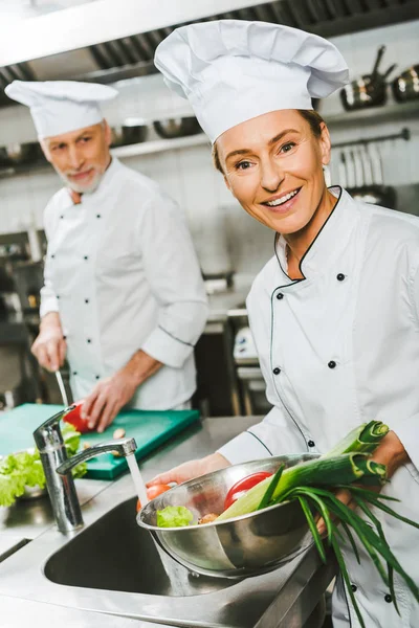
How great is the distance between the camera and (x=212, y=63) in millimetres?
1270

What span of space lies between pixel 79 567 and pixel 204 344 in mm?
2492

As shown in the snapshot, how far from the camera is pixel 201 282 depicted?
247 centimetres

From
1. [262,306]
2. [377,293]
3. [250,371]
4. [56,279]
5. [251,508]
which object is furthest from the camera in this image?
[250,371]

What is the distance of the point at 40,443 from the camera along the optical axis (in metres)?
1.40

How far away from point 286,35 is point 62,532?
1089mm

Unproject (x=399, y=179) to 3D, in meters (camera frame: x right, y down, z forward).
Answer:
(1.09, -0.77, 3.83)

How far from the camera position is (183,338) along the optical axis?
241 centimetres

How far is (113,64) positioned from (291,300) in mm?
2538

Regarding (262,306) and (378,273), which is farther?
(262,306)

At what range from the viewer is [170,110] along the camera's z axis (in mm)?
4367

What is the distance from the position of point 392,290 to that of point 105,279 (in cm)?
150

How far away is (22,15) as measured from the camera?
246 cm

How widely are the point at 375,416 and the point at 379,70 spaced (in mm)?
3049

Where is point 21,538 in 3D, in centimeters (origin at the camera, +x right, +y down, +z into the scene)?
(-40, 47, 140)

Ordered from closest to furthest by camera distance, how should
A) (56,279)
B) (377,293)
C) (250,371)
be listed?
(377,293) → (56,279) → (250,371)

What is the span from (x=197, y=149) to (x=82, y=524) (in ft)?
10.8

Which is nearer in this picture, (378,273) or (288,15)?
(378,273)

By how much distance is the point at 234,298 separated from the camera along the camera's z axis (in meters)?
4.13

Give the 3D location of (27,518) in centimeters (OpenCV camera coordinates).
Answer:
(-42, 47, 153)

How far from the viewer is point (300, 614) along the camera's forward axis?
107cm

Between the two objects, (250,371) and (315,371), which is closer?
(315,371)

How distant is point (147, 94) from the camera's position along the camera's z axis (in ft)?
14.4
